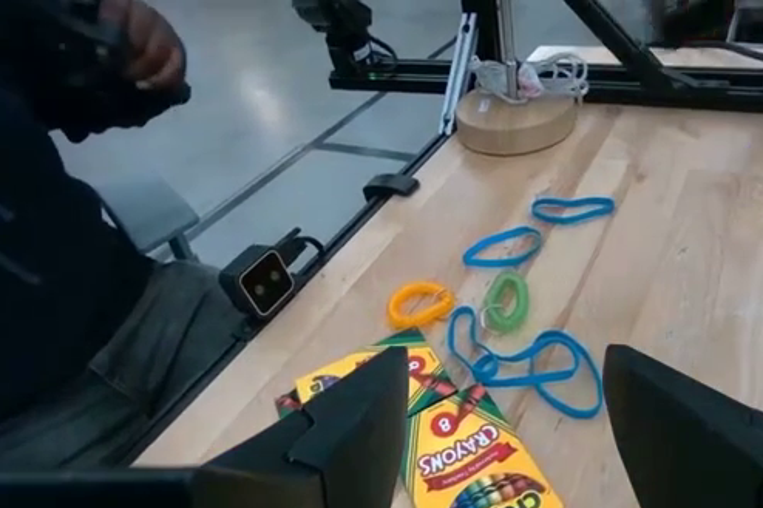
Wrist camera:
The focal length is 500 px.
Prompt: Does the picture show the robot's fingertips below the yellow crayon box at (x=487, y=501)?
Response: No.

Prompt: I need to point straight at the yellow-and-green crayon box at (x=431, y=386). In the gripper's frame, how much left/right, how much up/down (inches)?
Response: Left by 1.1 in; down by 5.1 in.

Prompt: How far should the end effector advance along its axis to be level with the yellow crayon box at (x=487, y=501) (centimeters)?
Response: 11.9 cm.

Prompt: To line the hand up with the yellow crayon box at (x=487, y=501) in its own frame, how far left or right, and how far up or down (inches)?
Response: Right by 0.2 in; down by 6.1 in.

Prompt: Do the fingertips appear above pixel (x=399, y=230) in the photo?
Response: No.

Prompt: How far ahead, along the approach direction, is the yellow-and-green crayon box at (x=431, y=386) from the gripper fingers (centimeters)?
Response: 19.5 cm.

